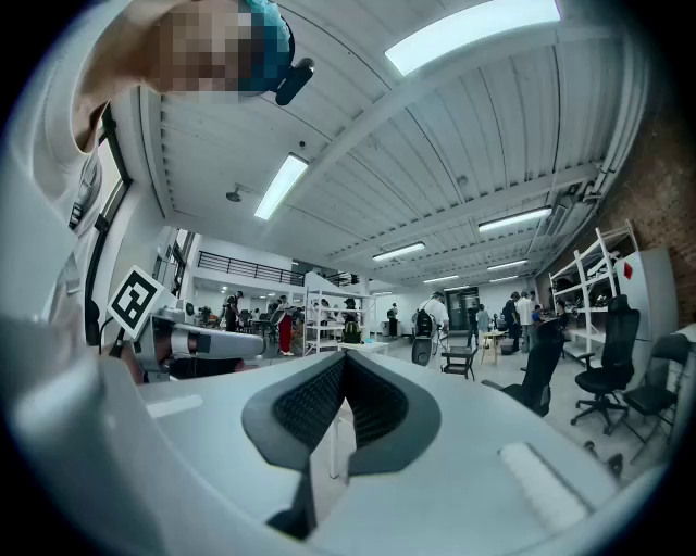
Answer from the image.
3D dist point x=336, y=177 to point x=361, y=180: 0.3 m
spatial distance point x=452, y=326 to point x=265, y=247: 6.7 m
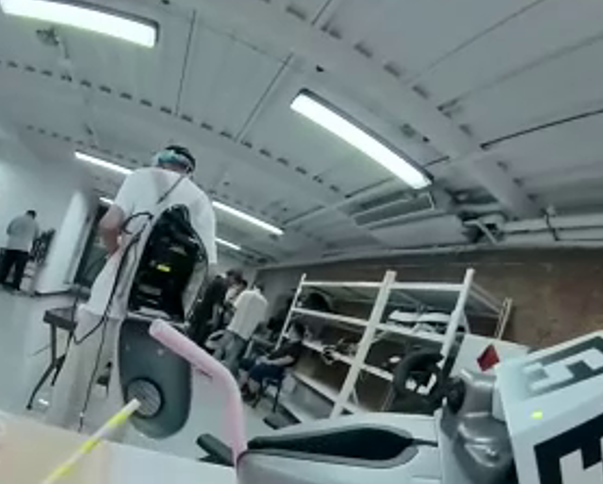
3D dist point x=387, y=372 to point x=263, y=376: 1.6 m
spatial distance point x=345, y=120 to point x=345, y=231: 2.7 m
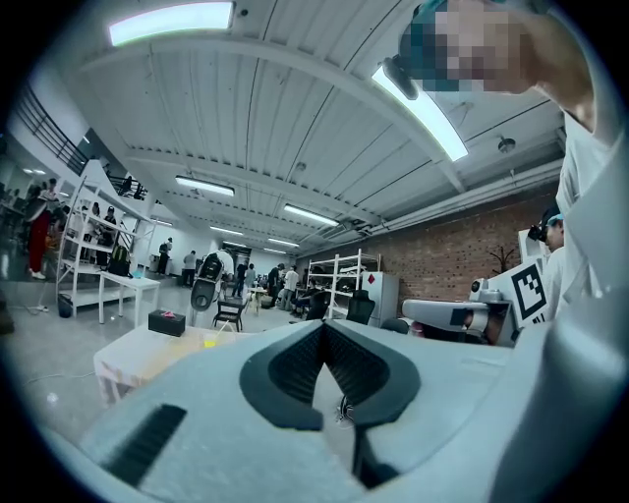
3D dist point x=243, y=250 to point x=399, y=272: 5.3 m
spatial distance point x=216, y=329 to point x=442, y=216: 4.7 m
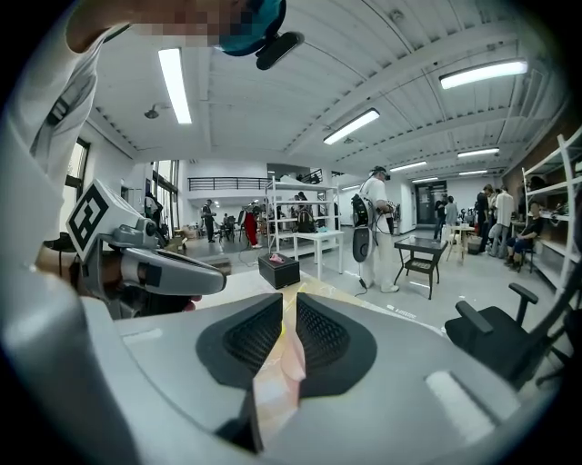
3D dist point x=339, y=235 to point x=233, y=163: 6.0 m
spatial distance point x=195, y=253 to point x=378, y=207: 4.3 m
